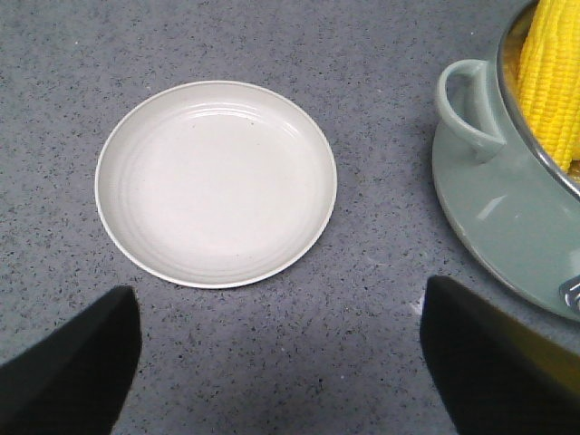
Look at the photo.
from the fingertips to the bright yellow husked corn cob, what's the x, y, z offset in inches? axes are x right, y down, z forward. [7.0, -4.4, 7.2]
